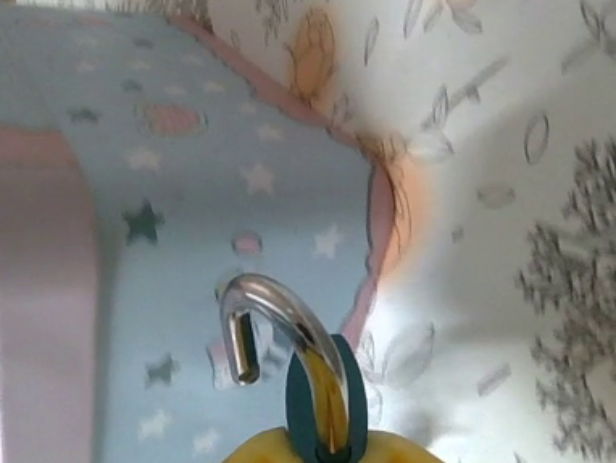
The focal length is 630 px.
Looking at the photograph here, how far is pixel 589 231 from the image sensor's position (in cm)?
9.0

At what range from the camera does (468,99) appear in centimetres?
10.7

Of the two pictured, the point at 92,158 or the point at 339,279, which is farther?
the point at 339,279

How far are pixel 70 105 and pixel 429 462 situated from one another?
0.279 ft

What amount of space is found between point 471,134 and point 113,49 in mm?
89

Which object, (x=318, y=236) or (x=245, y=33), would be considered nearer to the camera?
(x=318, y=236)

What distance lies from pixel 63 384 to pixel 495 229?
74 millimetres

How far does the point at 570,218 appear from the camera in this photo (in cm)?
9.2

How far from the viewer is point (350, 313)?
0.132 meters

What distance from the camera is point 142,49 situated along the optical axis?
6.13 inches

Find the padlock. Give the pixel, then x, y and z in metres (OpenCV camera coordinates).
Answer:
(326,412), at (0.003, 0.025, 0.086)

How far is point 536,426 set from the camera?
102 mm

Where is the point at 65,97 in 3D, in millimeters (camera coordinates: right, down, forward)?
(-44, -25, 116)

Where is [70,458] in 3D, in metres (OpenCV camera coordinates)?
(-0.040, 0.039, 0.107)

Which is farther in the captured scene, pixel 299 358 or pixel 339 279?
pixel 339 279

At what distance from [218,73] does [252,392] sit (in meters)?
0.077

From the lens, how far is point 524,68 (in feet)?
0.316

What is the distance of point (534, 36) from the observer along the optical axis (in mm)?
94
